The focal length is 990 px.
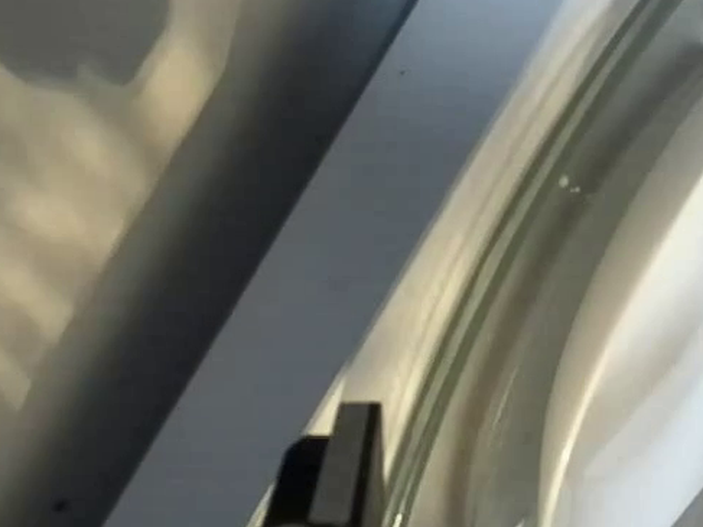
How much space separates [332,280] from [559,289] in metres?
0.050

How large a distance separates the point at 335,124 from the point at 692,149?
73mm

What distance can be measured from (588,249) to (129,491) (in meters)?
0.100

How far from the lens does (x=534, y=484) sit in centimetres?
22.8

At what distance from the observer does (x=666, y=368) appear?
0.948 ft

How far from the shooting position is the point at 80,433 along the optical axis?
19.0 cm

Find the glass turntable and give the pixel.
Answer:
(539, 214)

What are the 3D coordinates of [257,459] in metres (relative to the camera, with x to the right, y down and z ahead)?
(-0.016, 0.034, 0.172)

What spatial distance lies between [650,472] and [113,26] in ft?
0.674

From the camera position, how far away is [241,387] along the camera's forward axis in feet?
0.583

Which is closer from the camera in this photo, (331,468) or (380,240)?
(331,468)

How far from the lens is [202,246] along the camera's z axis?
19.2cm

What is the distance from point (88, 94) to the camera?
0.521 ft

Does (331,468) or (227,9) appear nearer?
(331,468)

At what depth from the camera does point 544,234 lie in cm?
18.8

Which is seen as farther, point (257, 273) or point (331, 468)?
point (257, 273)

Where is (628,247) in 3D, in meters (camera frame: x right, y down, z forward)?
(0.057, -0.003, 0.198)

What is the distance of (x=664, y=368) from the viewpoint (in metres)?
0.287
